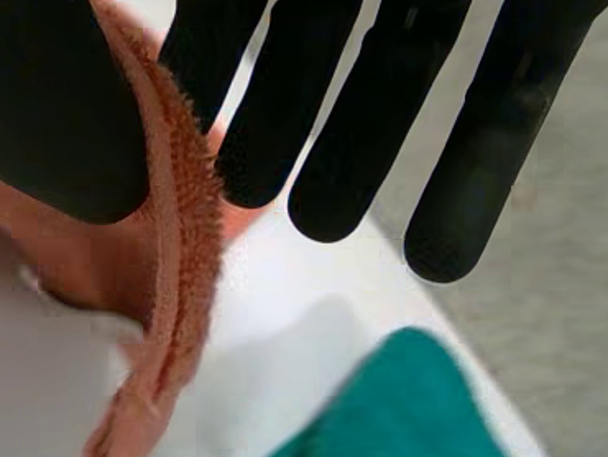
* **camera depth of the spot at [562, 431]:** 616 mm
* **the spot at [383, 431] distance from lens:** 262 mm
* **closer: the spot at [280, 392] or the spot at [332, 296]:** The spot at [280, 392]
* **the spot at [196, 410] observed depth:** 264 mm
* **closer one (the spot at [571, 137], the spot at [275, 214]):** The spot at [275, 214]
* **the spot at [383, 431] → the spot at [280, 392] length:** 71 mm
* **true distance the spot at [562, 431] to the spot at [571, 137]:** 273 mm
